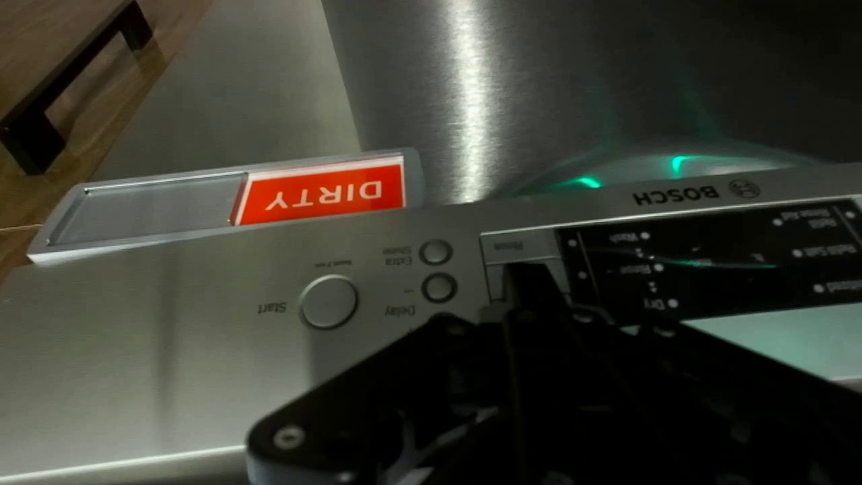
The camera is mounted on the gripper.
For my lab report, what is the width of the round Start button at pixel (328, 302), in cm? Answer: 2.3 cm
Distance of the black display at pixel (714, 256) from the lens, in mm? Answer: 186 mm
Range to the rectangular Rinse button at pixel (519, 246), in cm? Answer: 19.3 cm
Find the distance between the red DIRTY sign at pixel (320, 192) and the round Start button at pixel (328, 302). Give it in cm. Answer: 7.2 cm
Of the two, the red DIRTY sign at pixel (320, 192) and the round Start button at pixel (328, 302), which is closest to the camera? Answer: the round Start button
